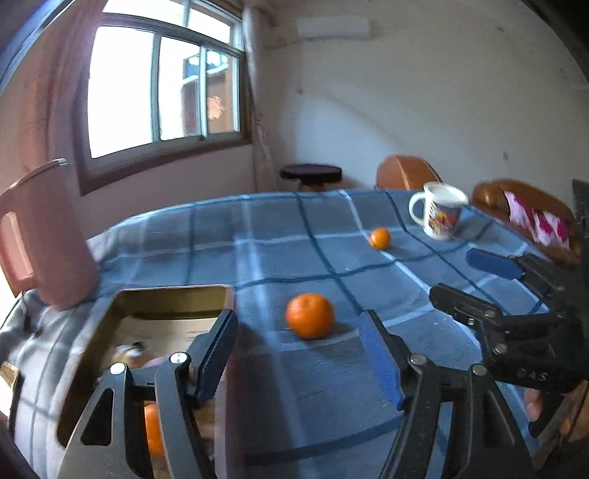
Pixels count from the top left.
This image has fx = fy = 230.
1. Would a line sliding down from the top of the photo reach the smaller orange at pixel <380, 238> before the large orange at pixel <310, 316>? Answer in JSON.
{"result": "yes"}
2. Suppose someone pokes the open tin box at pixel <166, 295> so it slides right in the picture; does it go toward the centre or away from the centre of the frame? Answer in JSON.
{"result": "toward the centre"}
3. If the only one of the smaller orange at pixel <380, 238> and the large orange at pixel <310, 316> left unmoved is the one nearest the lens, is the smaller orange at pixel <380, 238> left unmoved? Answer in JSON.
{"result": "no"}
